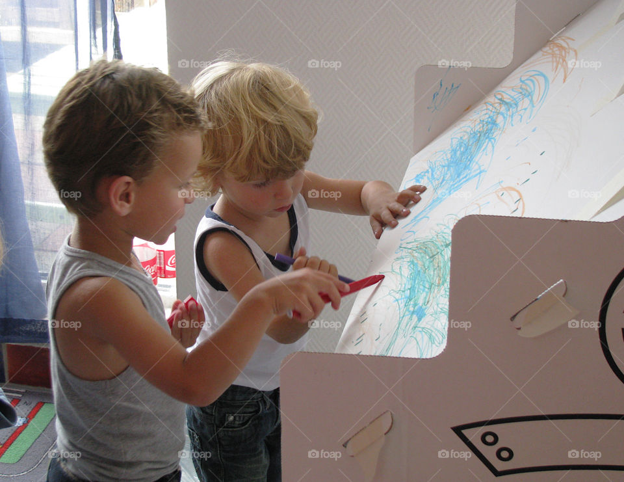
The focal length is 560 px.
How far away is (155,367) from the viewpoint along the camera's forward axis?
57 cm

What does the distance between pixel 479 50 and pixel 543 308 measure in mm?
1060

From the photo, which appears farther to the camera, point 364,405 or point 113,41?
point 113,41

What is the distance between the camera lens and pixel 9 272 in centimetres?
173

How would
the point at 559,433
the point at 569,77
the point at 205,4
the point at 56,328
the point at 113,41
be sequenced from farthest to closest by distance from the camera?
the point at 113,41, the point at 205,4, the point at 569,77, the point at 56,328, the point at 559,433

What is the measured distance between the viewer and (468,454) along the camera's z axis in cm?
48

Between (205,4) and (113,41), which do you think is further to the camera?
(113,41)

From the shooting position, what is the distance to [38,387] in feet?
5.99

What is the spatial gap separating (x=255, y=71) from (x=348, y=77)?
65 centimetres

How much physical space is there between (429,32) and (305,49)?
301 millimetres

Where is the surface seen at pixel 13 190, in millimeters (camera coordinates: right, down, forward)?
(-891, -151, 1671)

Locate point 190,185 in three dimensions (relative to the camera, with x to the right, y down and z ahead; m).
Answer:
(-0.16, -0.07, 0.73)

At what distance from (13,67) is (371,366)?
159 centimetres

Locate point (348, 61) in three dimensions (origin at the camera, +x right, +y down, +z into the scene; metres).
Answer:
(0.09, -0.44, 1.39)

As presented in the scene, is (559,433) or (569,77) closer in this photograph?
(559,433)

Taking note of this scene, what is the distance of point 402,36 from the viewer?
4.46 feet

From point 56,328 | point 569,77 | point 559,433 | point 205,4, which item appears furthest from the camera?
point 205,4

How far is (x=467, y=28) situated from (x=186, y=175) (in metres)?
0.95

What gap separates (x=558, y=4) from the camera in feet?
2.97

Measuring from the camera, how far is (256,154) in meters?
0.76

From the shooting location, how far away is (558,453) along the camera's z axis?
1.54 feet

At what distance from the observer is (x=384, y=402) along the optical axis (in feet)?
1.55

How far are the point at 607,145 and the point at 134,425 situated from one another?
0.60 metres
